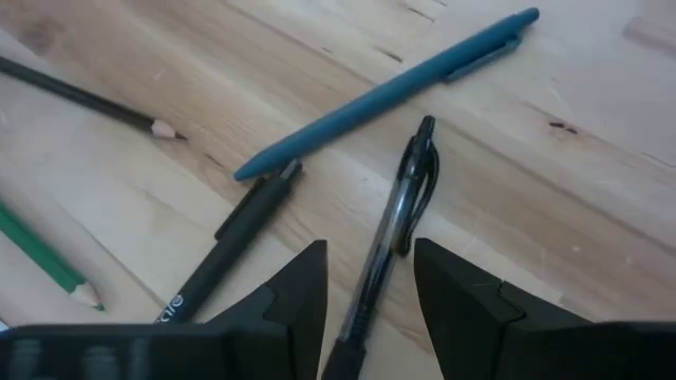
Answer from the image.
Moving a pointer leftward across the image, is the black pen at 261,202 reached after the dark pen at 414,185?
yes
Turn the photo upside down with a half-turn. Is the black pen at 261,202 then to the right or left of the blue pen at 493,42?
right
For someone facing the lens head-on, which arm, left or right, could reach the blue pen at 493,42 without crossing their body?
left
